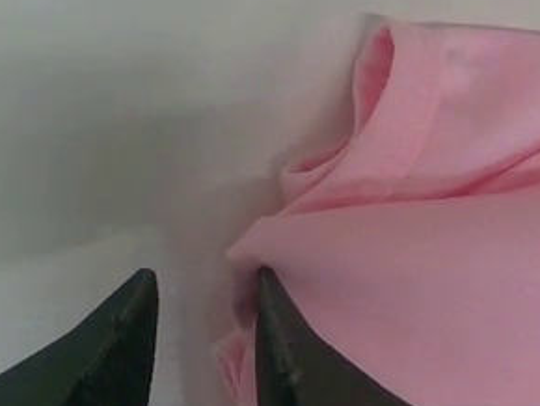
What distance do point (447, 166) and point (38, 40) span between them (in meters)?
0.096

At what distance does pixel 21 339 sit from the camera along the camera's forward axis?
0.160 meters

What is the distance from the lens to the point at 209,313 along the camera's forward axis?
0.176 meters

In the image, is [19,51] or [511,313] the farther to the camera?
[511,313]

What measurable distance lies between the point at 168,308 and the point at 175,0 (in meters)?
0.070

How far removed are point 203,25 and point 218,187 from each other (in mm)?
37

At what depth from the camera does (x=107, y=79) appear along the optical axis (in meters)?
0.156

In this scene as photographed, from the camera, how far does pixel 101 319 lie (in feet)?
0.371

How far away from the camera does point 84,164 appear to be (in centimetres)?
15.8

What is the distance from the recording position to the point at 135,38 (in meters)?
0.157

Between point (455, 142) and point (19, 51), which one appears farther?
point (455, 142)

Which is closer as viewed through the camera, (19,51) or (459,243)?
(19,51)

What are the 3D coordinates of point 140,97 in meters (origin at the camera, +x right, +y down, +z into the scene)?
(-0.029, -0.023, 0.160)

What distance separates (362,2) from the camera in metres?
0.176

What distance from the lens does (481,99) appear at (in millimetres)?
176

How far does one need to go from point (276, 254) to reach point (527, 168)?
69 millimetres

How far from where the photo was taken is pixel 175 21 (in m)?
0.159

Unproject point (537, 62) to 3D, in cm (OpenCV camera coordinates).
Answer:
(6.4, -3.4, 17.9)

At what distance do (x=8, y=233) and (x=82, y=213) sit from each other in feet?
0.054

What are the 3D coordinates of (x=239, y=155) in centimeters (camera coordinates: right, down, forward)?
(-0.7, -1.1, 17.1)
